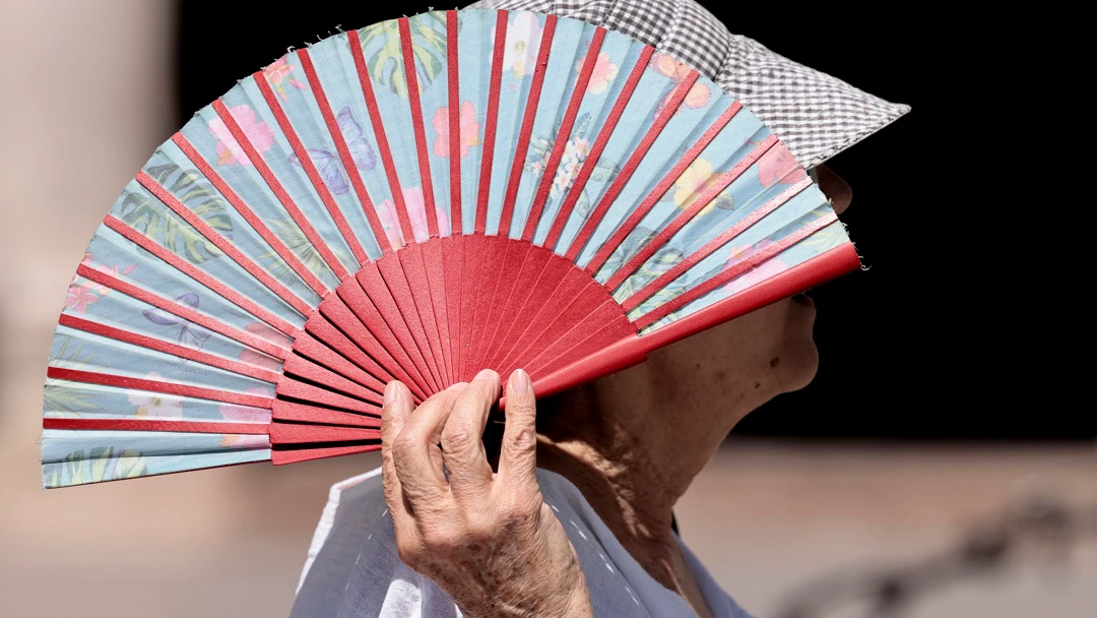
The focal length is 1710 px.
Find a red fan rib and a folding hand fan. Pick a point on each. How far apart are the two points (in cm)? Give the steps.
Red fan rib: pixel (455, 117), depth ~ 93.2 cm
Folding hand fan: pixel (414, 241), depth ~ 92.1 cm
Gap across the image ~ 7.1 cm
Depth gap = 93.2 - 92.1 = 1.1 cm
Straight-line distance = sqrt(gap across the image**2 + depth gap**2) = sqrt(7.1**2 + 1.1**2) = 7.2 cm
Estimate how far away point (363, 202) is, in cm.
93.0
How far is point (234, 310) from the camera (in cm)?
92.8
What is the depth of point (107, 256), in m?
0.94
